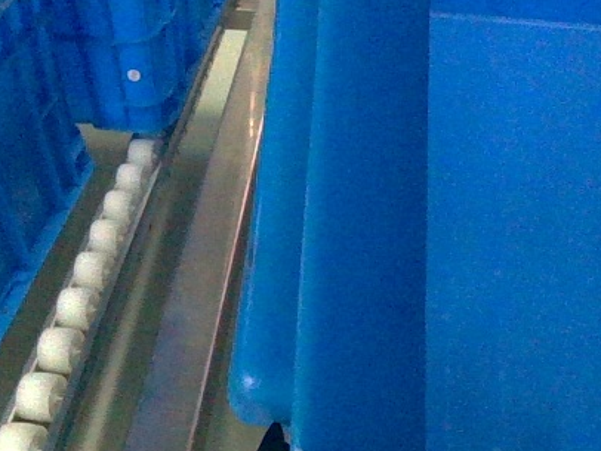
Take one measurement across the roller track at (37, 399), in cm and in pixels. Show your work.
Actual span ≈ 3.1 cm
Opposite edges: (17, 390), (66, 412)
Apparent span = √((66 − 17)² + (412 − 390)²) = 54 px
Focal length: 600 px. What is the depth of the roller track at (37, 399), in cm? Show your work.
Depth = focal length × actual span ÷ apparent span = 600 × 3.1 ÷ 54 = 34.4 cm
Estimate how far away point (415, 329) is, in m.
0.069
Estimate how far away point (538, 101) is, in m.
0.267
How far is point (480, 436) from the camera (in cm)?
22.2
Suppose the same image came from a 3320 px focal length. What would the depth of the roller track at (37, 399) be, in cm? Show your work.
Depth = focal length × actual span ÷ apparent span = 3320 × 3.1 ÷ 54 = 190.6 cm
